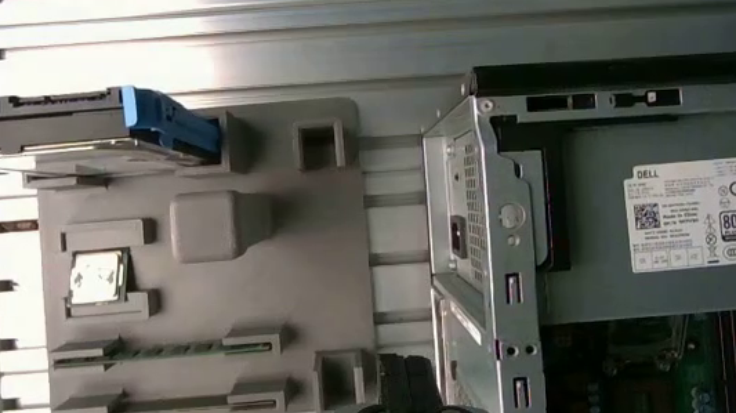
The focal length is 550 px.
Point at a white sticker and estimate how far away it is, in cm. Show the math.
Position in the image: (707, 213)
Edges: (715, 159), (724, 264)
Span in the image = √((724 − 715)² + (264 − 159)²) = 105 px
Physical span ≈ 4.2 cm
Depth = focal length × physical span ÷ span in the image = 550 × 4.2 ÷ 105 = 22.0 cm
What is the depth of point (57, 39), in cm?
37.6
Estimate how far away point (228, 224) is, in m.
0.23
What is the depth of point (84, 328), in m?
0.36
